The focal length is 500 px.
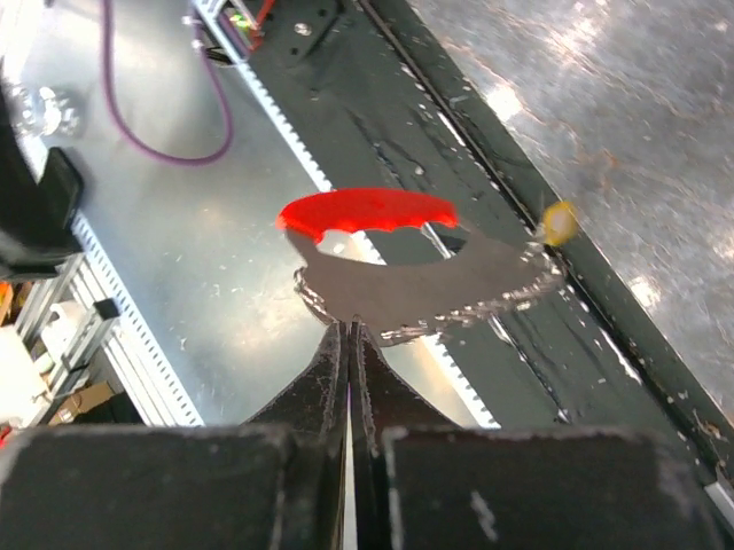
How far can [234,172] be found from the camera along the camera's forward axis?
49.7 cm

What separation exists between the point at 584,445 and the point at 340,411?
2.20 inches

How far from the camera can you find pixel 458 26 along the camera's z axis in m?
0.356

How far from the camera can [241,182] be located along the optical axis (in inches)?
19.50

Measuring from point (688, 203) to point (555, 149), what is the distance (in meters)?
0.087

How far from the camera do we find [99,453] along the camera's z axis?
0.033 metres

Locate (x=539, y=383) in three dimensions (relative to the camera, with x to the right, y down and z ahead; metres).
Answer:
(0.130, 0.082, 0.376)

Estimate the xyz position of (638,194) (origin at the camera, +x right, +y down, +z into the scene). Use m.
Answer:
(0.174, -0.052, 0.319)

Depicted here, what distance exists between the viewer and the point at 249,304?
1.724 ft

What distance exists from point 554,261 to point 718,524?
0.672ft

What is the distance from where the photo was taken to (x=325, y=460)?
0.044 metres

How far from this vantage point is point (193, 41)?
489mm

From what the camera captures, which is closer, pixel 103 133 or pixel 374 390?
pixel 374 390

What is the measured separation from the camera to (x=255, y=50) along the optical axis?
0.449 metres

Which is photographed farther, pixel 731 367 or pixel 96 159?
pixel 96 159

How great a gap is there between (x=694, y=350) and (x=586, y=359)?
2.59 inches

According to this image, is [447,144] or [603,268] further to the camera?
[447,144]

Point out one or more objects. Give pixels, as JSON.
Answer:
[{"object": "flat silvery key", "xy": [422, 291]}]
